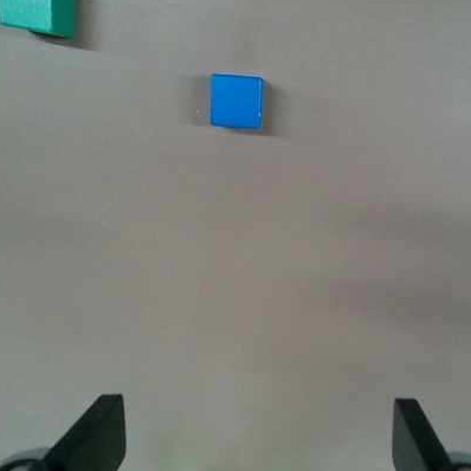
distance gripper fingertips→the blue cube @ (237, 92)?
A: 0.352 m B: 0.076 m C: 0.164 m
A: 0.352 m

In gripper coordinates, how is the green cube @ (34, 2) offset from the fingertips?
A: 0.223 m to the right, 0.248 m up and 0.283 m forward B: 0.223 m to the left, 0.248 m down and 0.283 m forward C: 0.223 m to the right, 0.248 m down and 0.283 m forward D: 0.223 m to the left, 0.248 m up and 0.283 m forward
D: 0.223 m to the left, 0.248 m up and 0.283 m forward

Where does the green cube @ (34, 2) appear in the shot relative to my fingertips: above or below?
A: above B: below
A: above

